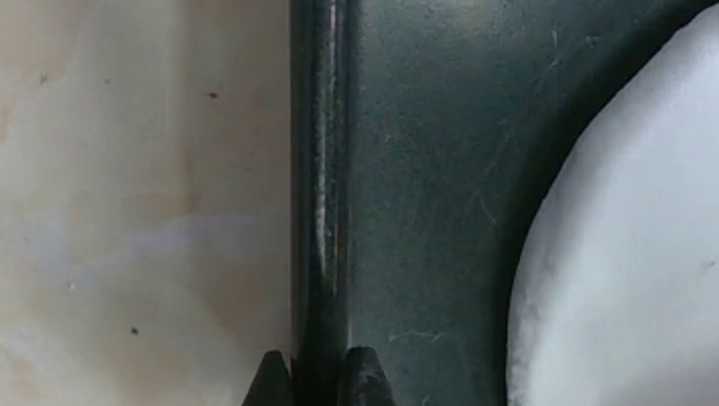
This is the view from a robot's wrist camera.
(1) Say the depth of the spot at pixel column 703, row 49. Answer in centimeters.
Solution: 15.0 cm
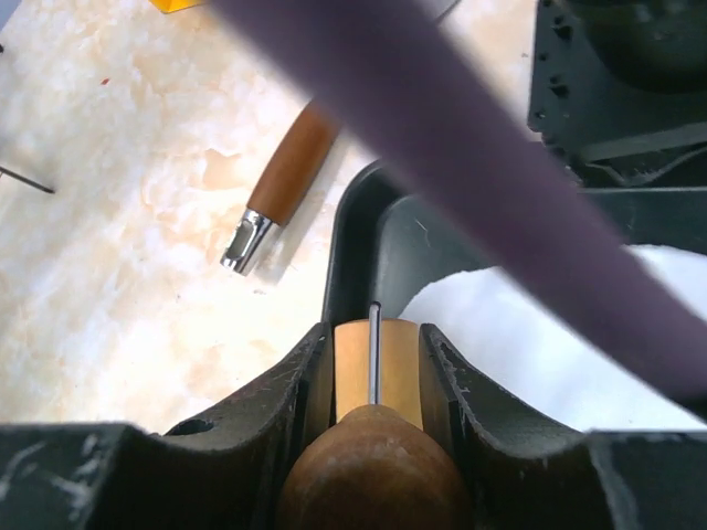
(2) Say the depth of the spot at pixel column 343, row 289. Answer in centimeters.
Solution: 25.8 cm
